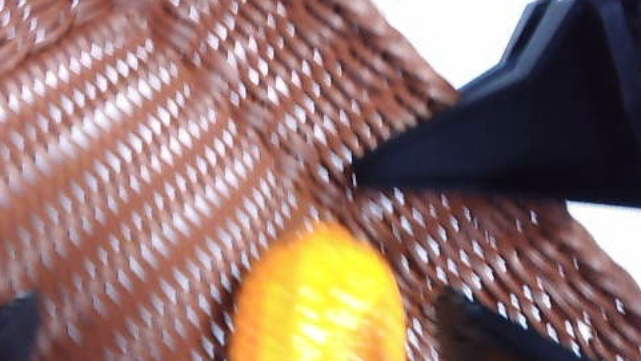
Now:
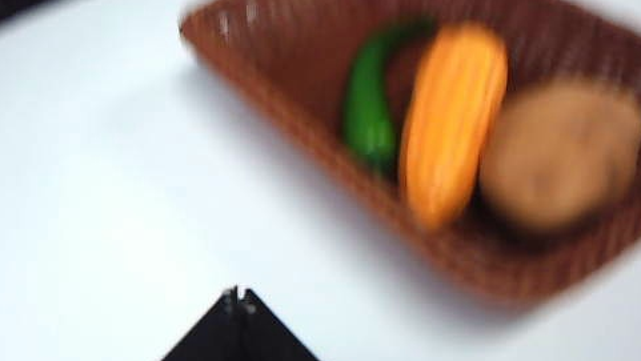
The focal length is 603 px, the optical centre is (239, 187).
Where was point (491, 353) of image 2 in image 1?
out of view
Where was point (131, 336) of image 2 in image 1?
out of view
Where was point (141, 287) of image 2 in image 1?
out of view
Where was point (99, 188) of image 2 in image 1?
out of view
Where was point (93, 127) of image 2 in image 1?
out of view
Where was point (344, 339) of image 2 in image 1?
out of view
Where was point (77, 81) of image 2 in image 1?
out of view
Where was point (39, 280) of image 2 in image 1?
out of view
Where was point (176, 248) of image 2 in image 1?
out of view
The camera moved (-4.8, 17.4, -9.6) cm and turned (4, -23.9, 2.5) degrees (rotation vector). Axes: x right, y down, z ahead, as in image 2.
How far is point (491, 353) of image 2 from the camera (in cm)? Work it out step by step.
Match in image 1: out of view, so can't triangulate
Depth by eye ≈ 27.9 cm
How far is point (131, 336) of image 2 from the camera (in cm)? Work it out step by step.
Match in image 1: out of view, so can't triangulate
Depth by eye ≈ 31.5 cm
